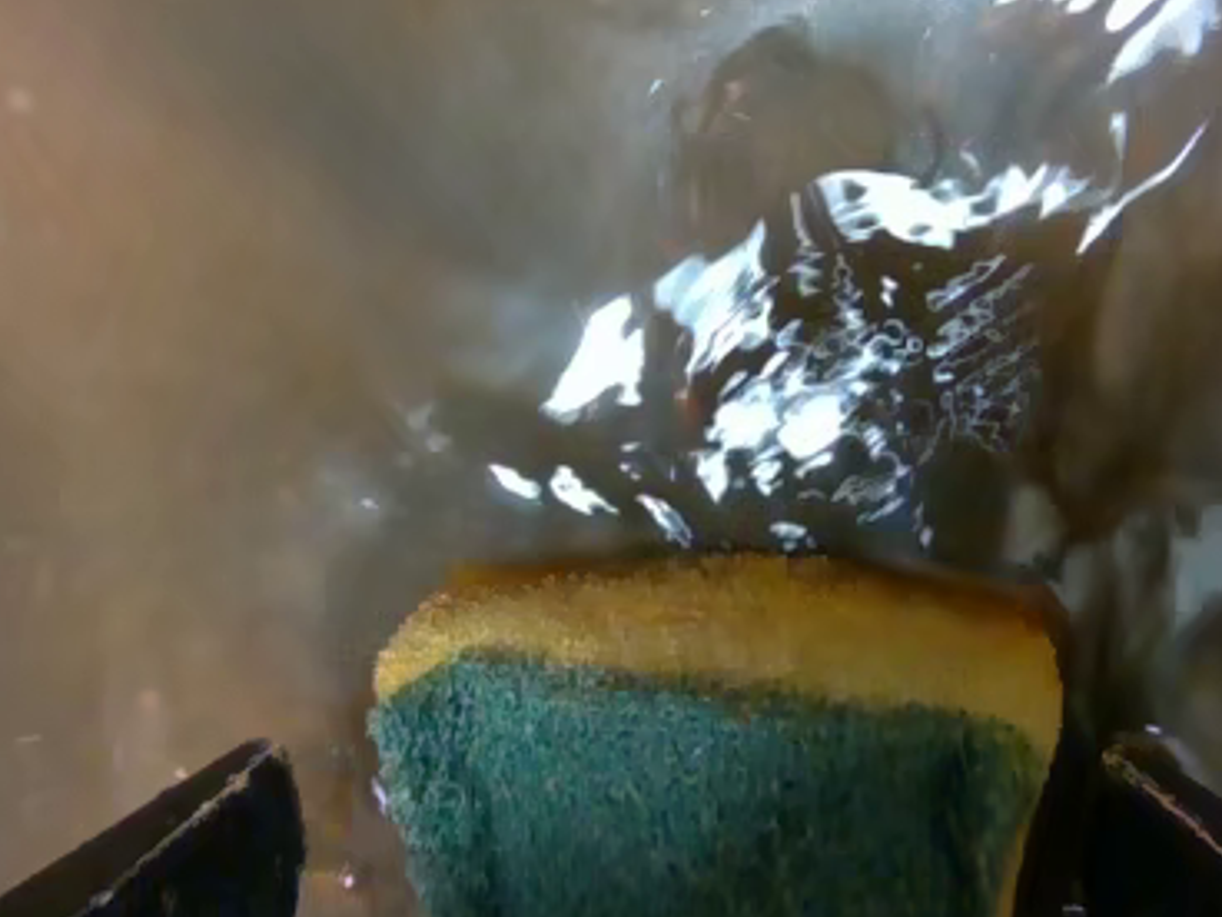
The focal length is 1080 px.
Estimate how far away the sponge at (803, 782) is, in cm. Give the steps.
Real size ≈ 5.2 cm
Edges: (383, 782), (1041, 782)
Size in the image = 1041 − 383 = 658 px
Distance from the camera = focal length × real size / size in the image = 1080 × 5.2 / 658 = 8.5 cm
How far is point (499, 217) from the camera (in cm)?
10.3
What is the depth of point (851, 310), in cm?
9.7
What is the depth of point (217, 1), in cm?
10.6
